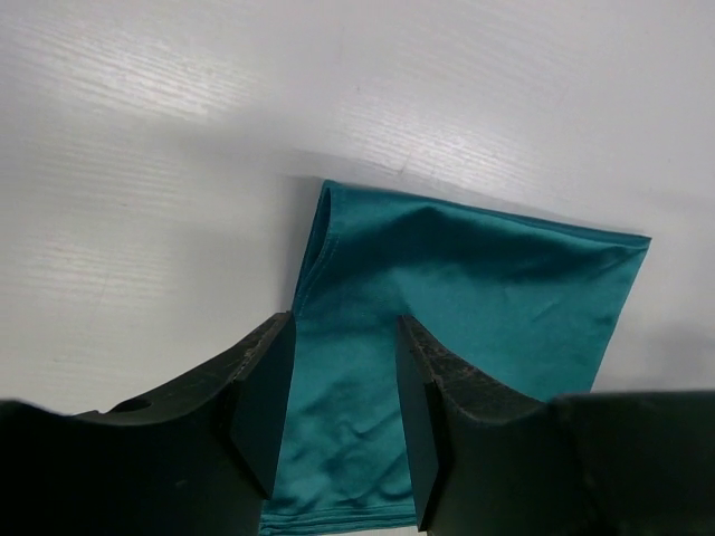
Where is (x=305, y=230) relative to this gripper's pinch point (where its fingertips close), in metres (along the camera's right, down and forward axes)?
(-0.025, -0.041, 0.097)

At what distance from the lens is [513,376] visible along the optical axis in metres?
0.31

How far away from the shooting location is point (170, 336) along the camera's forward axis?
9.62 inches

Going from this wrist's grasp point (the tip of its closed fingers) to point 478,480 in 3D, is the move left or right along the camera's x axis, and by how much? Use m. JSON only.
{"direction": "right", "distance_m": 0.021}

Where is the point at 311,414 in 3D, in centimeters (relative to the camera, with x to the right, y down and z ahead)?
(-3.2, 9.1, 28.2)

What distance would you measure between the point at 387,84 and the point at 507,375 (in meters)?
0.21

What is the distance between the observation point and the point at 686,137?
0.976 ft

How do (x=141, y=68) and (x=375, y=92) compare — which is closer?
(x=141, y=68)

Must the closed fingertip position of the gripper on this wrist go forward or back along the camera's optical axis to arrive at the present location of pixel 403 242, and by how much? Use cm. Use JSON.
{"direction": "forward", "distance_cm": 9.3}

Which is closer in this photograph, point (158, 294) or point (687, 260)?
point (158, 294)

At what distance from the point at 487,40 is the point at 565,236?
129 millimetres

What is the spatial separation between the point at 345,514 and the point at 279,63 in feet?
0.97

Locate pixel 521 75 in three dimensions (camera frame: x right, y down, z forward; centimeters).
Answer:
(9.4, -11.6, 25.3)

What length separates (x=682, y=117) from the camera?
0.957 ft

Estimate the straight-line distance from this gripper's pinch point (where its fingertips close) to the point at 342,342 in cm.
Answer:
12.4

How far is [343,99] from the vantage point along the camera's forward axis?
0.23 m

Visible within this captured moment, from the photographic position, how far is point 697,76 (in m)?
0.28

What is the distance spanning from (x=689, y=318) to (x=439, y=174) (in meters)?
0.26

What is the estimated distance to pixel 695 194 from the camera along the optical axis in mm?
315

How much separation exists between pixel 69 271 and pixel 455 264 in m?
0.21

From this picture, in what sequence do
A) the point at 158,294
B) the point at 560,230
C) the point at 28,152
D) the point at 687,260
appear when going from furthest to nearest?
the point at 687,260, the point at 560,230, the point at 158,294, the point at 28,152

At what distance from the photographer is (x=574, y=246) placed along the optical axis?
28.6 cm

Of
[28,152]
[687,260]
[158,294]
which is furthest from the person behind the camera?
[687,260]

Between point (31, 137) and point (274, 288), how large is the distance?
135 mm

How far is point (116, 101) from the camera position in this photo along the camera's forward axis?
20.4 cm

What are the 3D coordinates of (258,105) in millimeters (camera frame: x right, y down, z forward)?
(-52, -86, 221)

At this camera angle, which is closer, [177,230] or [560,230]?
[177,230]
